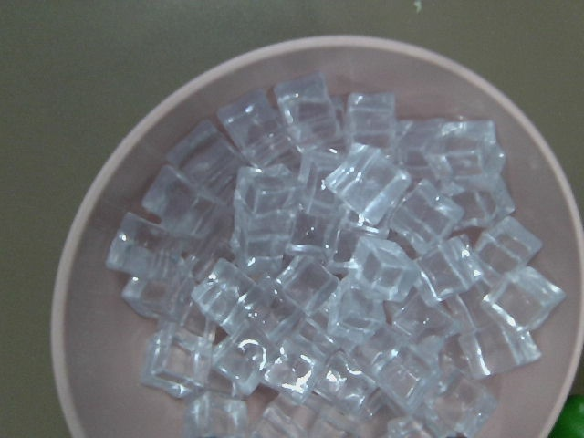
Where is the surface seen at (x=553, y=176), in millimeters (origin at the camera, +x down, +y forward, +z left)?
(-16, 164, -101)

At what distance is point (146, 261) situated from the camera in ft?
0.565

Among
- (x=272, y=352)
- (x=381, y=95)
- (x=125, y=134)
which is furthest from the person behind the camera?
(x=125, y=134)

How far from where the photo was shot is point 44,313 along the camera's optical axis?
219 mm

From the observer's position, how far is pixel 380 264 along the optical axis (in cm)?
19.1

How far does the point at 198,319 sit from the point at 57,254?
8.6 centimetres

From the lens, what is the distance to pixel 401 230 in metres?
0.193

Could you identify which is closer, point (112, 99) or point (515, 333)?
point (515, 333)

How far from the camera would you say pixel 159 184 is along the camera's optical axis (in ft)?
0.546

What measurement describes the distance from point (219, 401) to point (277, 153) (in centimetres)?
11.5

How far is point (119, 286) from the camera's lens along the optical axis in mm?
170

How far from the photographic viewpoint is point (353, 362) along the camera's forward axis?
202 millimetres

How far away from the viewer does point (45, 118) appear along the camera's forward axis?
21.0 cm

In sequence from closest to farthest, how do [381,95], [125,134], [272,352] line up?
[381,95]
[272,352]
[125,134]

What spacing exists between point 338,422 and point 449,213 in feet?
0.366

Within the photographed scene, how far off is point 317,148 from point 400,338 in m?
0.099

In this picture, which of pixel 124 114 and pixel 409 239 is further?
pixel 124 114

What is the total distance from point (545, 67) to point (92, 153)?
278mm

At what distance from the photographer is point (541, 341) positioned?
185 millimetres

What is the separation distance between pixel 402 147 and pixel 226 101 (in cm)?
7.7

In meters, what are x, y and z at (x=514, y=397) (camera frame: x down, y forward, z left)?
(0.081, 0.190, -0.100)

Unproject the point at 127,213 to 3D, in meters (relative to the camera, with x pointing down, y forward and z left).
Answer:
(-0.002, 0.162, 0.064)

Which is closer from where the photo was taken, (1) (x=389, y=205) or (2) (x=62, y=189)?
(1) (x=389, y=205)
